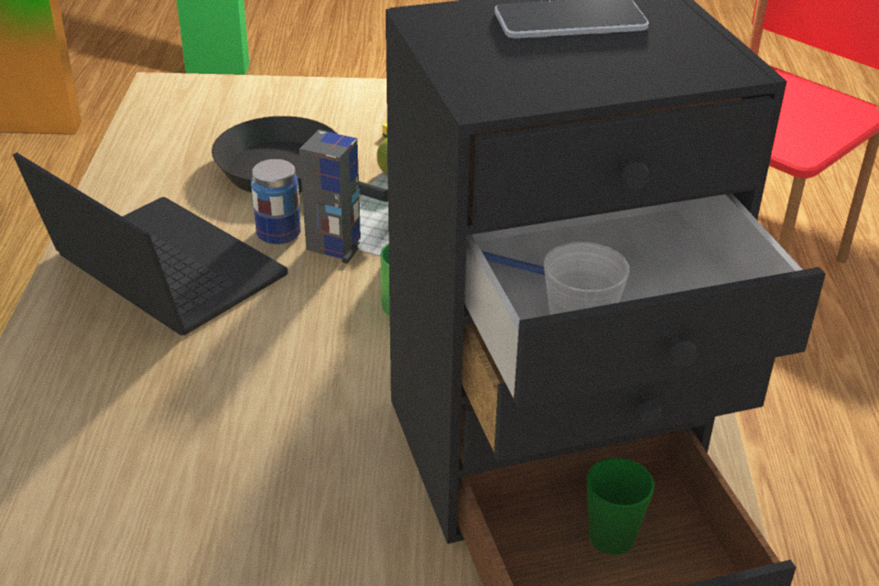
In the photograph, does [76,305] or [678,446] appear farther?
[76,305]

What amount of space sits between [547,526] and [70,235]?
0.897 metres

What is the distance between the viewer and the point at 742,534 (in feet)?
4.551

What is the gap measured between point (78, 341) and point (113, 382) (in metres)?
0.117

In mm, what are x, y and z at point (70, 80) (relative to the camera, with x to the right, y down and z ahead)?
(-1141, -659, 3613)

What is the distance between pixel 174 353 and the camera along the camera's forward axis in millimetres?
1745

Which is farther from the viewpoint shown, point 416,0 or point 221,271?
point 416,0

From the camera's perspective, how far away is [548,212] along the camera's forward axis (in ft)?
3.874

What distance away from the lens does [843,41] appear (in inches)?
114.40

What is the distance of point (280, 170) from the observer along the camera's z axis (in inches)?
75.70

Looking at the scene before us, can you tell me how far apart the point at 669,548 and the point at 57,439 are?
2.725 feet

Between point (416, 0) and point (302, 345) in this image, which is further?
point (416, 0)

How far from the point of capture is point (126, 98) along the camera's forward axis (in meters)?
2.385

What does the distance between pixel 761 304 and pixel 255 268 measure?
3.207ft

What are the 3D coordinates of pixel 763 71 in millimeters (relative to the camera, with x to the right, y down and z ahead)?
(333, -228, 1202)

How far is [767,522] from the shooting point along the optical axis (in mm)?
2430

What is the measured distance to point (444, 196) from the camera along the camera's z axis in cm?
119.6
